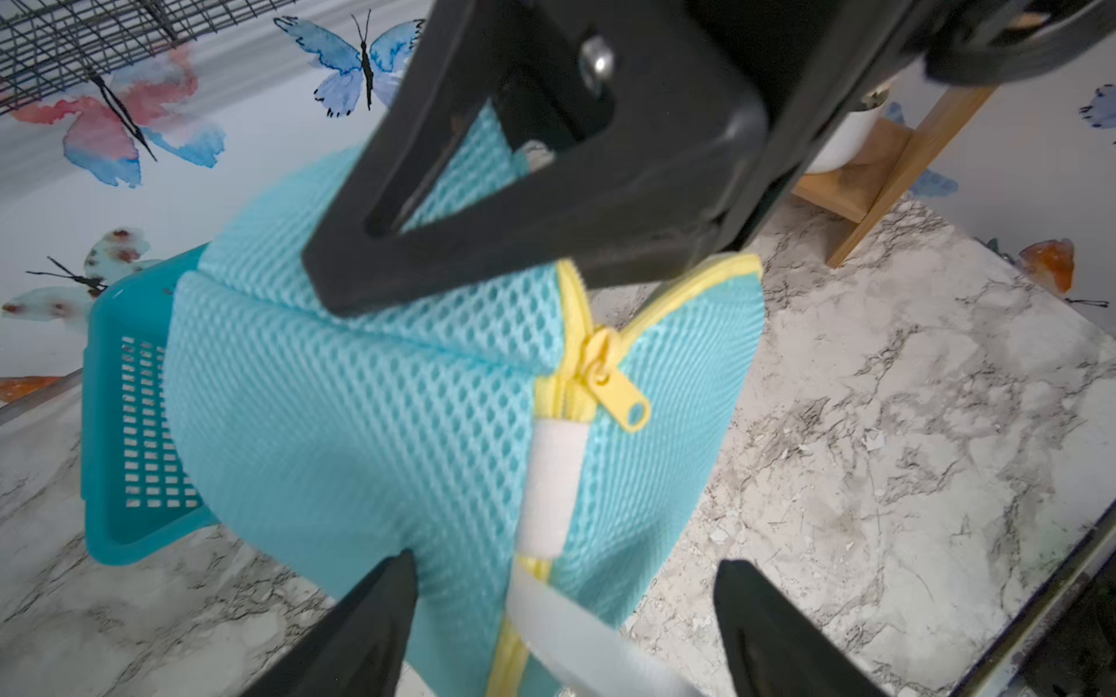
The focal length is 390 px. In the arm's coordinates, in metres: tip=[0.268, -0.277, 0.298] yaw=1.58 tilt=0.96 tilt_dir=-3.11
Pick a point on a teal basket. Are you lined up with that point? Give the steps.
Teal basket: at (145, 506)
Going straight down, the gripper lands at: (563, 576)
Gap right in the image ≈ -0.345 m
Gap up in the image ≈ 0.049 m
Image right, in the arm's axes = (cos(yaw), sin(yaw)) = (cos(1.58), sin(1.58)) = (-0.009, 1.000)
Image up, in the arm's axes = (-sin(yaw), cos(yaw)) = (-1.000, -0.009)
Move = gap right × image right + gap up × image up = -0.345 × (-0.009, 1.000) + 0.049 × (-1.000, -0.009) = (-0.046, -0.345) m
Goal = tip + move = (0.268, -0.277) + (-0.046, -0.345) = (0.222, -0.622) m
Length of the move = √((-0.046)² + (-0.345)²) = 0.348 m
Lined up (within 0.02 m)? 0.348 ≥ 0.02, so no
